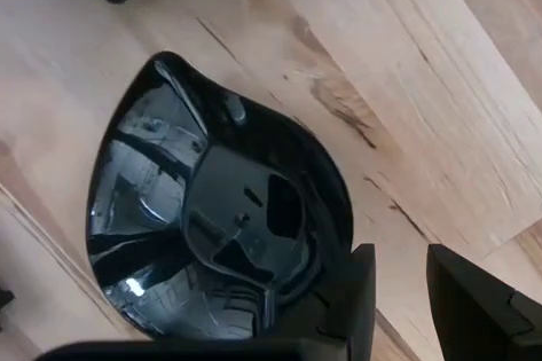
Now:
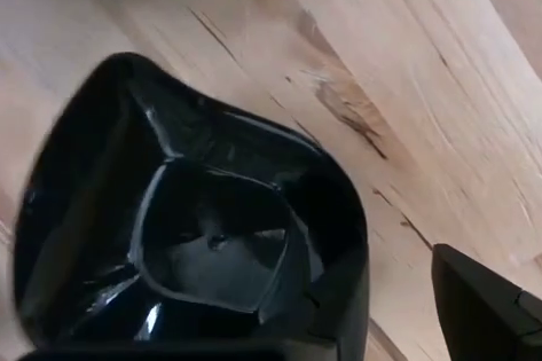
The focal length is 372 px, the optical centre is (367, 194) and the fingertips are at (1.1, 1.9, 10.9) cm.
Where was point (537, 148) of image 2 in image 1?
[513, 135]
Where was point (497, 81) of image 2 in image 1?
[475, 75]
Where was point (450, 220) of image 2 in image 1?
[436, 204]
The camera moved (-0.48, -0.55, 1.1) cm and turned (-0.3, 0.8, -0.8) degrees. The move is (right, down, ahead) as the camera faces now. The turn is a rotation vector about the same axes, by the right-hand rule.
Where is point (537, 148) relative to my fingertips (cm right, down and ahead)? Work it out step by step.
Same point in image 1: (513, 135)
Lens distortion: small
Without the rotation = (513, 135) rotated by (0.3, -0.8, 0.8) degrees = (508, 135)
Disparity in x = 508 - 537 = -29 px
Pixels from centre = 508 - 367 = 141 px
Depth = (focal length * move right - pixels from centre * move ahead) / disparity = (372 * (-0.48) - 141 * 1.1) / (-29) = (-178.56 - 155.1) / (-29) = -333.66 / (-29) = 11.5 cm
Right of the camera = (x - centre x) * depth / focal length = (537 - 367) * 11.5 / 372 = 5.3 cm
Down from the camera = (y - centre y) * depth / focal length = (148 - 194) * 11.5 / 372 = -1.4 cm
Offset = (right, down, depth) - fingertips = (5.3, -1.4, 11.5) - (1.1, 1.9, 10.9) = (4.2, -3.3, 0.6) cm
If I closed now, would that point be between the fingertips? no
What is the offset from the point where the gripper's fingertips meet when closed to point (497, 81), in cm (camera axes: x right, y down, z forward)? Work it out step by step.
Same point in image 1: (475, 75)
Lens distortion: small
Without the rotation = (475, 75) rotated by (0.3, -0.8, 0.8) degrees = (471, 75)
Disparity in x = 471 - 497 = -26 px
Pixels from centre = 471 - 367 = 104 px
Depth = (focal length * move right - pixels from centre * move ahead) / disparity = (372 * (-0.48) - 104 * 1.1) / (-26) = (-178.56 - 114.4) / (-26) = -292.96 / (-26) = 11.3 cm
Right of the camera = (x - centre x) * depth / focal length = (497 - 367) * 11.3 / 372 = 3.9 cm
Down from the camera = (y - centre y) * depth / focal length = (81 - 194) * 11.3 / 372 = -3.4 cm
Offset = (right, down, depth) - fingertips = (3.9, -3.4, 11.3) - (1.1, 1.9, 10.9) = (2.8, -5.3, 0.4) cm
If I closed now, would that point be between the fingertips? no
